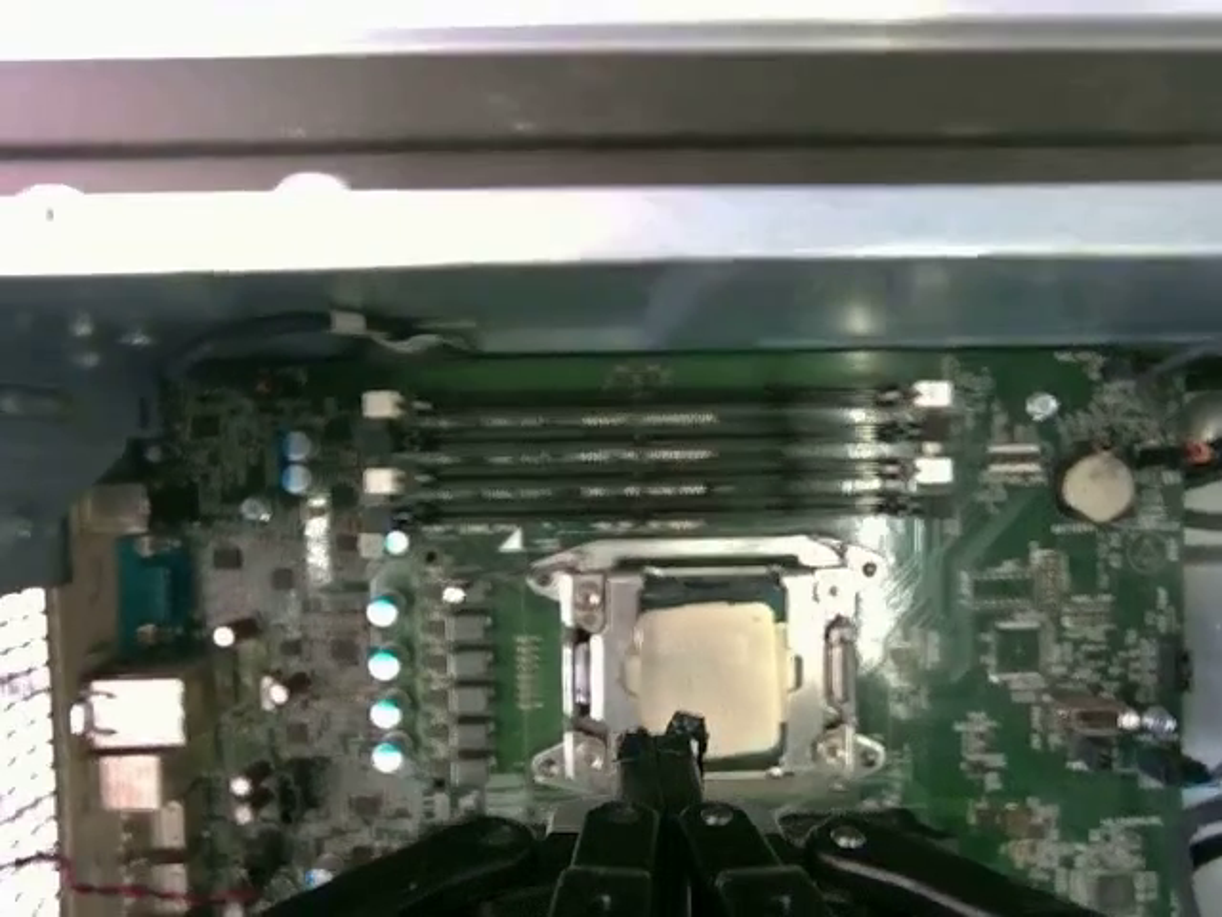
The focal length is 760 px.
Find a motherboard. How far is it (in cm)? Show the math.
Pixel: (413, 577)
Endpoints: (117, 629), (1181, 633)
Apparent size = √((1181 − 117)² + (633 − 629)²) = 1064 px
True size ≈ 30.8 cm
Depth = focal length × true size / apparent size = 760 × 30.8 / 1064 = 22.0 cm
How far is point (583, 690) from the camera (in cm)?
21.6
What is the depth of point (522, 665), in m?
0.22
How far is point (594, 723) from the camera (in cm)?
21.8
